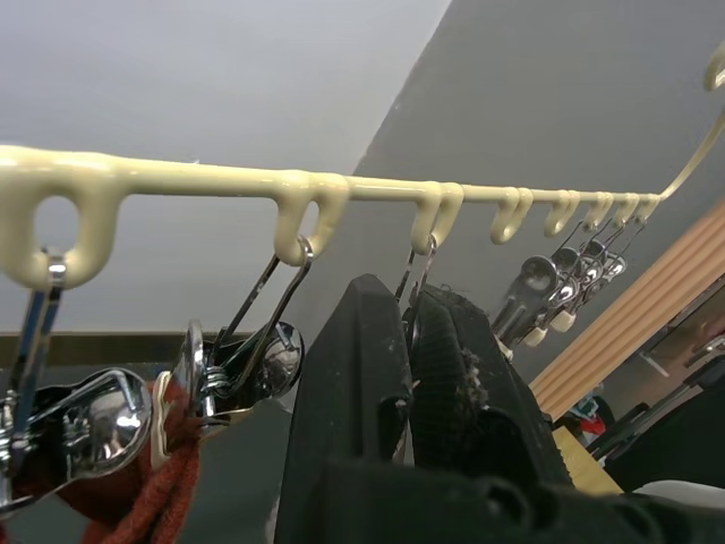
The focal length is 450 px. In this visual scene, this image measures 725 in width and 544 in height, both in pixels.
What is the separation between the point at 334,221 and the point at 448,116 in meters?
0.86

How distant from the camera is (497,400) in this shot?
0.215ft

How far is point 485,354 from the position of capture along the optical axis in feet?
0.25

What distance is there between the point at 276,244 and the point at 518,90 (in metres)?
0.82

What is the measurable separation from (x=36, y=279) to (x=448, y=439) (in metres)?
0.07

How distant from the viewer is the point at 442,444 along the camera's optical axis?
68 mm

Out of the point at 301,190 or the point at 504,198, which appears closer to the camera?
the point at 301,190

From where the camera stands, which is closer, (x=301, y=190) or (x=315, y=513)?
(x=315, y=513)

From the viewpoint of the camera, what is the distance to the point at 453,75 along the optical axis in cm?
86.5

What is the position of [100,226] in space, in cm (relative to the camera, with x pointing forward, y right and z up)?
(7.0, -4.2, 0.7)

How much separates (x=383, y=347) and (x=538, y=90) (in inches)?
32.67

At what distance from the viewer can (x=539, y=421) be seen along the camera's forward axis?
0.07 metres

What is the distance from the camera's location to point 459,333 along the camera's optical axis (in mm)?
77

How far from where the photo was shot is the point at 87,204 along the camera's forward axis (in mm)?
67

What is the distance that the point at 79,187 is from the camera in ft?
0.21

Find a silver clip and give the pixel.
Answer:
(414, 272)

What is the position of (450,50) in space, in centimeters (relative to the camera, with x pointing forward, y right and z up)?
(86.7, 17.1, 43.3)

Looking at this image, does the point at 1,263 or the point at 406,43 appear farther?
the point at 406,43
